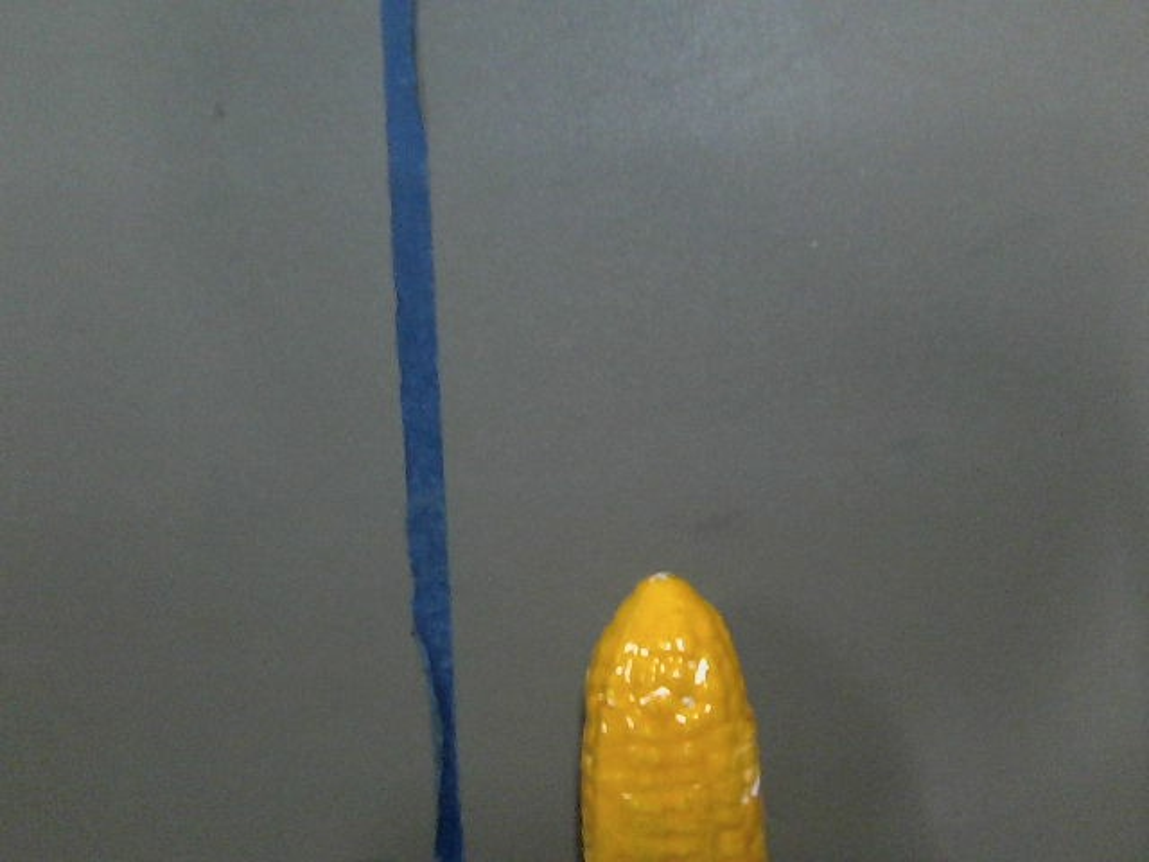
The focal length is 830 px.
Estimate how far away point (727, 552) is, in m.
0.200
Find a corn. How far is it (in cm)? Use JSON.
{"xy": [672, 771], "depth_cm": 16.5}
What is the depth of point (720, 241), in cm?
19.8
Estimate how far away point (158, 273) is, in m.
0.205
